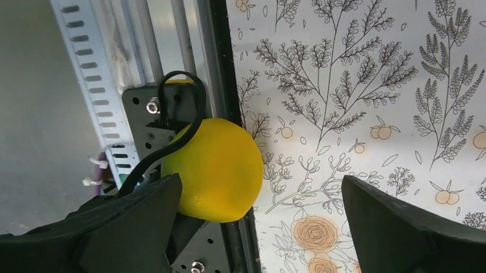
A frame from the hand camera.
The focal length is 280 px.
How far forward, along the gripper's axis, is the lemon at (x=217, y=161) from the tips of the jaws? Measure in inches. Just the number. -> 0.8
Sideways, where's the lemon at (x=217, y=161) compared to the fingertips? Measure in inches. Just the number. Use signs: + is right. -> -1.0
